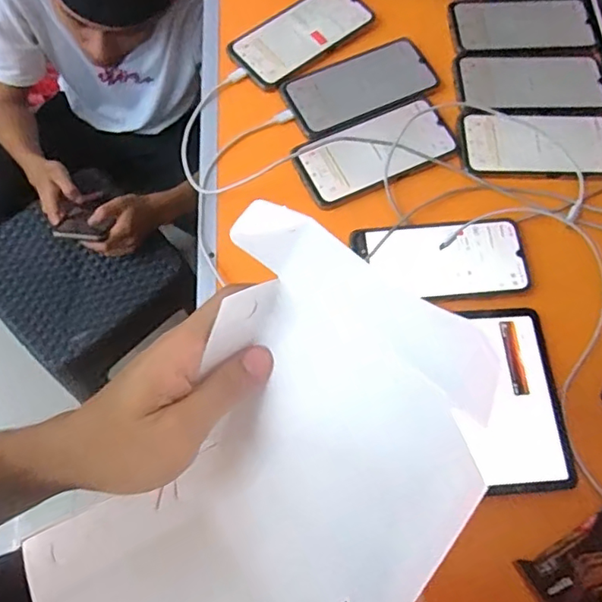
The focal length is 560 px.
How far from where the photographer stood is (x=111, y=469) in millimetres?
259

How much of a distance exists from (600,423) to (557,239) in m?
0.177

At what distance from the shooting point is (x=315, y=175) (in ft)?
1.869

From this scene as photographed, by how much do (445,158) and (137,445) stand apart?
0.455 m

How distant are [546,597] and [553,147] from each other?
1.409 feet

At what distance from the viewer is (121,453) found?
0.259 meters

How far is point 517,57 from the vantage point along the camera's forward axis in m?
0.627

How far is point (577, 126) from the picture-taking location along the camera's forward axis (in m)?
0.599

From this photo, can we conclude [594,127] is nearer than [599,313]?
No

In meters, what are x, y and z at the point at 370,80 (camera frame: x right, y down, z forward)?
(0.078, -0.247, 0.618)

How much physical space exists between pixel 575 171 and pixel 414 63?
0.690 feet

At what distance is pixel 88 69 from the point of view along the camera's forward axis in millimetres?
1045

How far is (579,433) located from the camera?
49.4cm

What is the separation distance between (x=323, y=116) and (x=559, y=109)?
0.258 metres

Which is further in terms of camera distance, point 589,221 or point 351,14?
point 351,14

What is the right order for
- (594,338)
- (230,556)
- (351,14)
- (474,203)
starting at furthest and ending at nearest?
(351,14) → (474,203) → (594,338) → (230,556)

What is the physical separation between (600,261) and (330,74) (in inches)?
13.63

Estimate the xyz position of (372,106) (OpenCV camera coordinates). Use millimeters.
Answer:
(78, -213, 604)

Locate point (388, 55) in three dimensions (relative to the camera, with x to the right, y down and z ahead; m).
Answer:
(0.099, -0.280, 0.628)

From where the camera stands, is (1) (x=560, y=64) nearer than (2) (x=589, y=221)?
No

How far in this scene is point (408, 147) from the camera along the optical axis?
22.80 inches

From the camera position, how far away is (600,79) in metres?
0.616

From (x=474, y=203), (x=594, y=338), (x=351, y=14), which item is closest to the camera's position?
(x=594, y=338)
